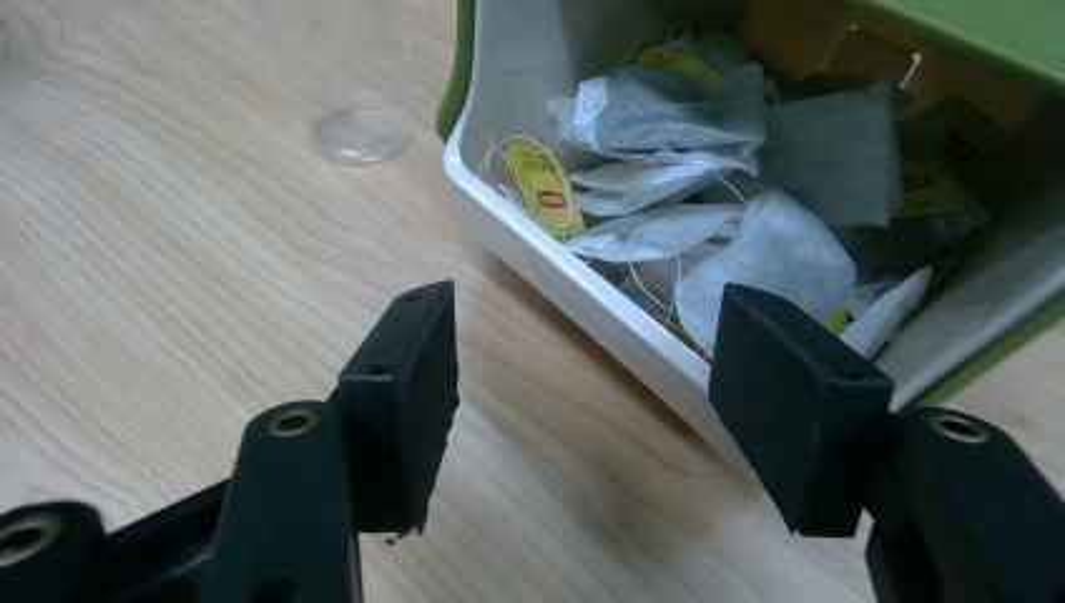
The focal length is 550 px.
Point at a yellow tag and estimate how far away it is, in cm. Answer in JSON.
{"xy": [548, 199], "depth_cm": 17.1}
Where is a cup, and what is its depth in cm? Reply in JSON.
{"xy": [337, 38], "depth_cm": 20.3}
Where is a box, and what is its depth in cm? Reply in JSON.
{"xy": [531, 71], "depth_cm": 17.1}
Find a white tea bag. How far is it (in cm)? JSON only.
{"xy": [651, 234], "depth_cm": 16.0}
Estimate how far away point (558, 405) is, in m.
0.18
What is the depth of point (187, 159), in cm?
24.4
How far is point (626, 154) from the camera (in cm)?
17.2
